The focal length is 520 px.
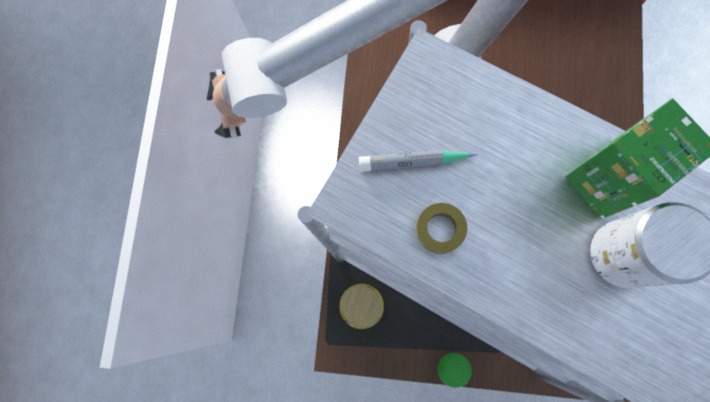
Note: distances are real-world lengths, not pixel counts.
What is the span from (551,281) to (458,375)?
0.511 metres

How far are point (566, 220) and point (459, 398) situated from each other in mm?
1224

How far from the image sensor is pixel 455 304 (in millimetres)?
744

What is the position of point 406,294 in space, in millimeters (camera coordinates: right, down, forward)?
(110, 199, 1107)

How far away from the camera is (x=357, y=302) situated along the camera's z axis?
101.7 cm

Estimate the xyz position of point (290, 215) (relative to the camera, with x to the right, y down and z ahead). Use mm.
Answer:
(-220, 50, 1784)

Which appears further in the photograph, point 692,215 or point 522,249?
point 522,249

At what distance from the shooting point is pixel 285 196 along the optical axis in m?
1.798

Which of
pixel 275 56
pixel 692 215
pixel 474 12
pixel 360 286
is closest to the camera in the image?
pixel 692 215

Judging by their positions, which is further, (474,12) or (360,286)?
(360,286)

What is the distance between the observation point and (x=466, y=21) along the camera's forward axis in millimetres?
922

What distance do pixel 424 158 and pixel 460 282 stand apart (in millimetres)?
143

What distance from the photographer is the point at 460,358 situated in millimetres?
1029

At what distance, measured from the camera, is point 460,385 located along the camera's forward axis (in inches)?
40.22

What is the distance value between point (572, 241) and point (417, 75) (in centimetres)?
26.0

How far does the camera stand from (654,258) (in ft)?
1.510

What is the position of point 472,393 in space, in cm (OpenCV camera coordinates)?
(37.2, 60.8, 164.3)

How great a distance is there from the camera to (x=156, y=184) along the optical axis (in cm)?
106.3

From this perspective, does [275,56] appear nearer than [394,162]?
No

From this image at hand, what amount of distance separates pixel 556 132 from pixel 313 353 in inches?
50.58

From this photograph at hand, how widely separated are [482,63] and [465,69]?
0.073 feet

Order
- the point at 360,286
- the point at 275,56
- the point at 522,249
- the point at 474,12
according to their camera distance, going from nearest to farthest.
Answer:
1. the point at 522,249
2. the point at 275,56
3. the point at 474,12
4. the point at 360,286

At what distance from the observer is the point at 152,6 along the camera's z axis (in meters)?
1.969
